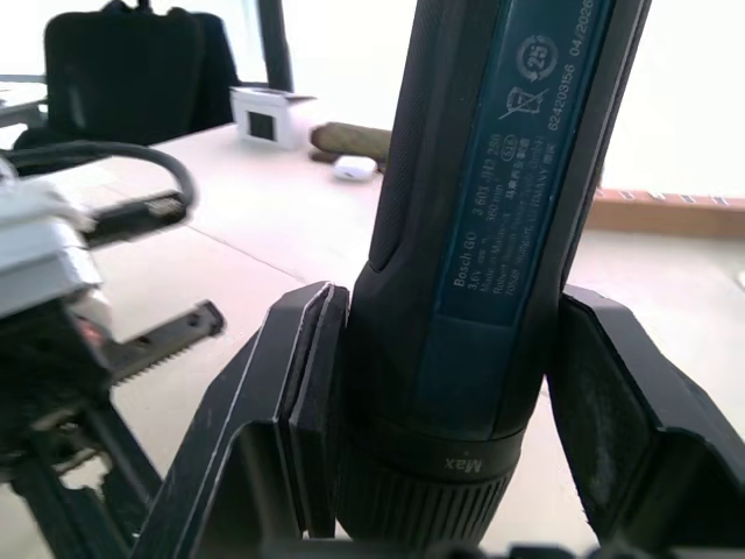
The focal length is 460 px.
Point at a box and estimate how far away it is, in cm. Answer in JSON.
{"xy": [272, 117], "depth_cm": 64.5}
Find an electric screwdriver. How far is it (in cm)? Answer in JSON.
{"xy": [513, 84], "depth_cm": 6.2}
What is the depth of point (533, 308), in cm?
7.2
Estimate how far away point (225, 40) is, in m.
1.048
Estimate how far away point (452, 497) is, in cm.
8.1
